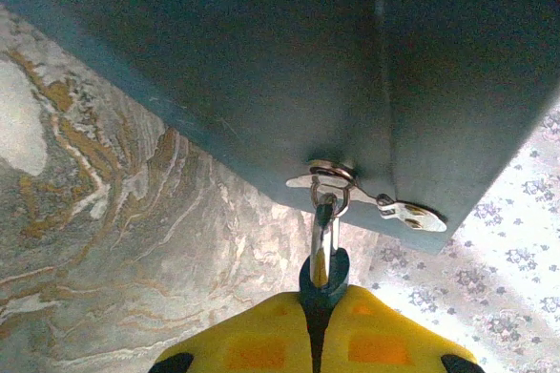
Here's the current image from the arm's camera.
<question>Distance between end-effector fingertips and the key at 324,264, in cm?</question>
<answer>Roughly 1.8 centimetres.</answer>
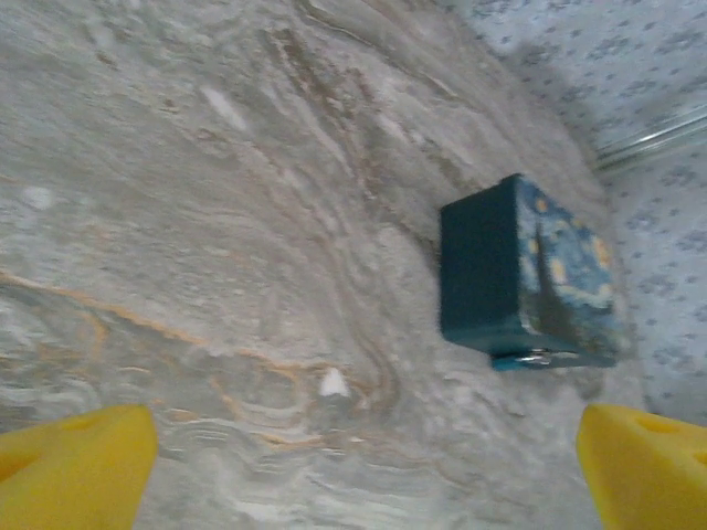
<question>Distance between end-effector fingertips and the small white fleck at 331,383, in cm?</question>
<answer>Roughly 17.8 centimetres.</answer>
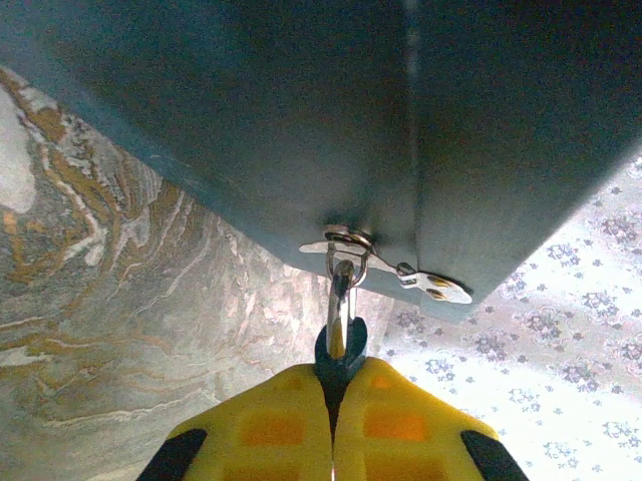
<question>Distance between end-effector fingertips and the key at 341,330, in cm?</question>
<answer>Roughly 1.8 centimetres.</answer>
